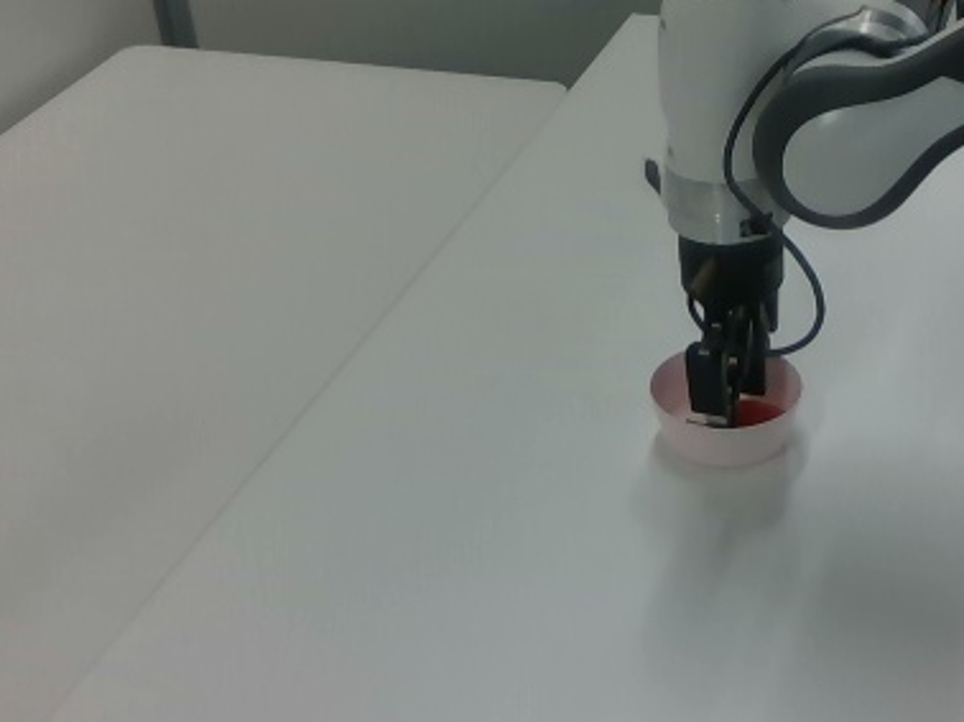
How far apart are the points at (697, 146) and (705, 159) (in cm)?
1.0
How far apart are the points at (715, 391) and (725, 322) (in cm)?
4.9
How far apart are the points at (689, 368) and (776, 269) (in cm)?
9.2
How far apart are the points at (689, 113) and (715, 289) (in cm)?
13.5
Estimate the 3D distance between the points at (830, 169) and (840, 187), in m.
0.01
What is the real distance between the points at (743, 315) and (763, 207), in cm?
10.3
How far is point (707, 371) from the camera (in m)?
1.09
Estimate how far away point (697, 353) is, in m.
1.09
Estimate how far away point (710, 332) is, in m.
1.10
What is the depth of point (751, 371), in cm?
120.3
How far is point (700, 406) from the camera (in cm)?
111.9
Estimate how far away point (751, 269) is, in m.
1.07
